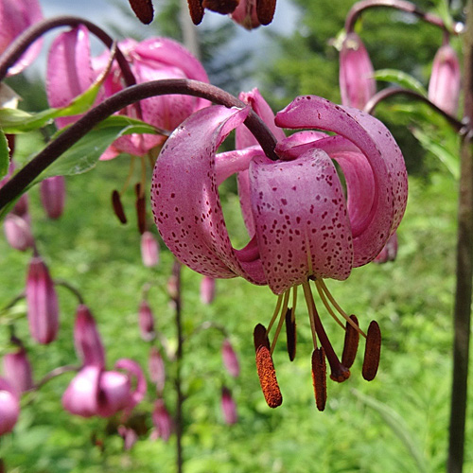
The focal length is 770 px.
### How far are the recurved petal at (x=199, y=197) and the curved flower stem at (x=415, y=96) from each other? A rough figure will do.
approximately 0.11m

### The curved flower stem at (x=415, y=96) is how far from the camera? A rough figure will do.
approximately 0.20m

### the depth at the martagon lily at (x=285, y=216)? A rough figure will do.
approximately 0.11m

